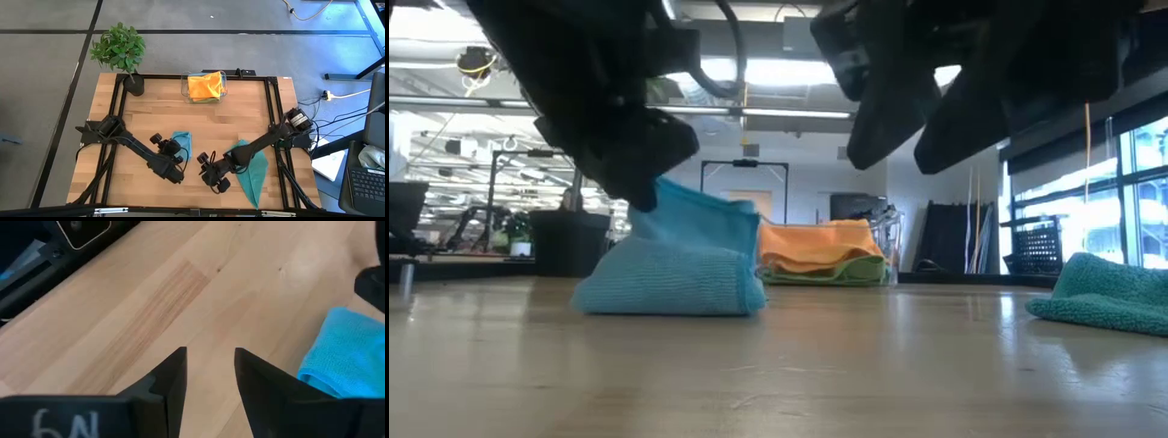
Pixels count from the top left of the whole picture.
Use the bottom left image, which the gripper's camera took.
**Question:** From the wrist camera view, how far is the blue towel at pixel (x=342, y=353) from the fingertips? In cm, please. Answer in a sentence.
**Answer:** I estimate 14.1 cm.

